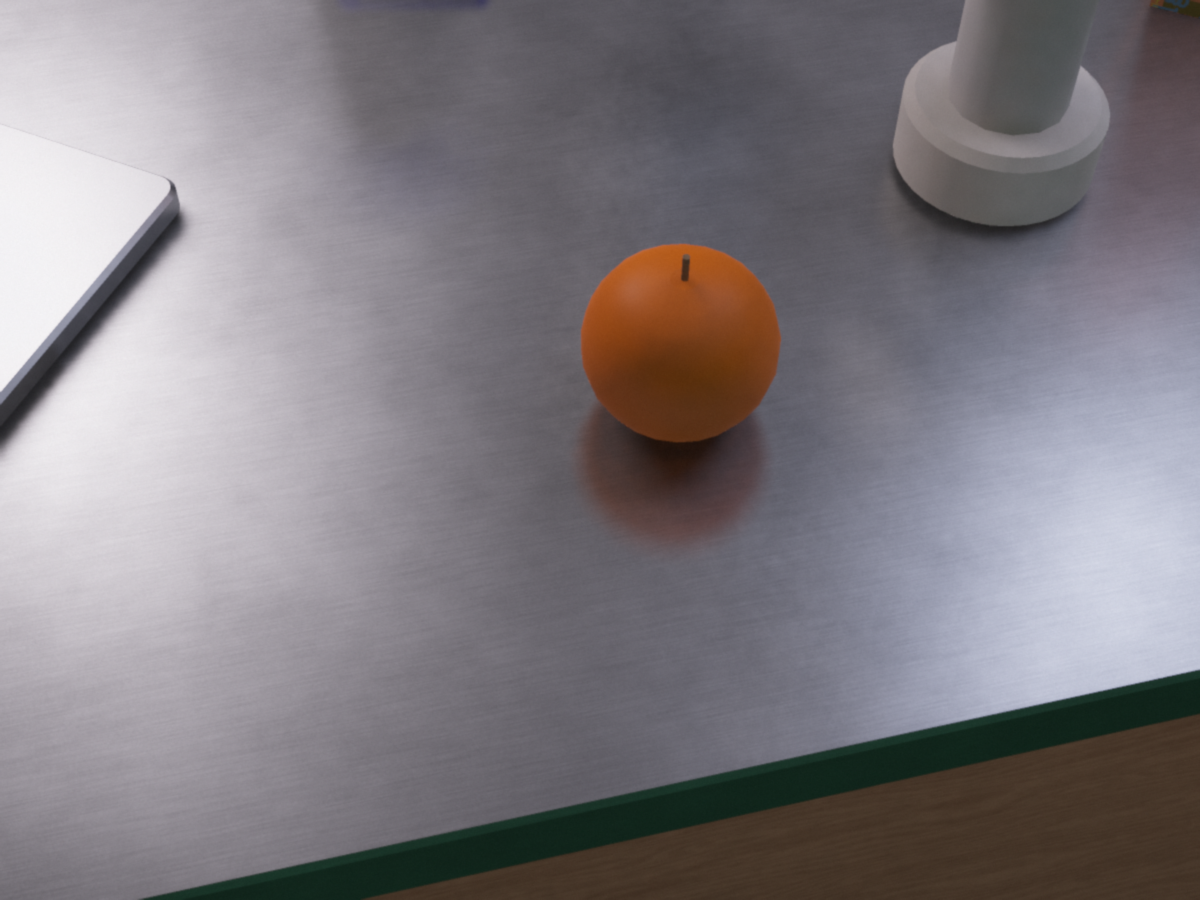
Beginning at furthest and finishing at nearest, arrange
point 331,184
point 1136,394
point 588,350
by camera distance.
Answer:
1. point 331,184
2. point 1136,394
3. point 588,350

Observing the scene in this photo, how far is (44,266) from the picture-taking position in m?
0.64

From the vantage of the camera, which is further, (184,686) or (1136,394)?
(1136,394)

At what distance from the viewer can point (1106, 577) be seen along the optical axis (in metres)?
0.57

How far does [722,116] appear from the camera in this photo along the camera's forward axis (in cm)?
70.7

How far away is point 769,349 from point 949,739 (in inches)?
5.40

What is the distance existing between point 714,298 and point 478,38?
23.2 centimetres

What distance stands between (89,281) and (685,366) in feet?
0.74

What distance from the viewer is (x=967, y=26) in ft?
2.08

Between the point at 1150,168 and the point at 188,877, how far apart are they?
0.45m

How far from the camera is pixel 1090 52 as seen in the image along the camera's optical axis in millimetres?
735

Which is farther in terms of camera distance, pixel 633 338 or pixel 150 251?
pixel 150 251

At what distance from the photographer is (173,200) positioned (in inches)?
26.02

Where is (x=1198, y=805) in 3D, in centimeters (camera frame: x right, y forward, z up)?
(49.4, 144.0, -29.3)

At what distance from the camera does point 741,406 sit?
574 millimetres

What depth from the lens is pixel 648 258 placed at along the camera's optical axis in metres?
0.57

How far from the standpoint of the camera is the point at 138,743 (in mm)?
529

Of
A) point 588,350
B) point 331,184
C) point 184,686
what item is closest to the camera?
point 184,686

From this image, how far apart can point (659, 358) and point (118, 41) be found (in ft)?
1.04

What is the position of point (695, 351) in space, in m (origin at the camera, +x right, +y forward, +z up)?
(0.031, 0.557, 0.031)

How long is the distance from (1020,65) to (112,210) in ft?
1.11

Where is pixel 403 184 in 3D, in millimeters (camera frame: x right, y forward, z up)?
(-77, 681, 104)

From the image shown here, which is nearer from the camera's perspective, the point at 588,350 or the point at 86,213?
the point at 588,350
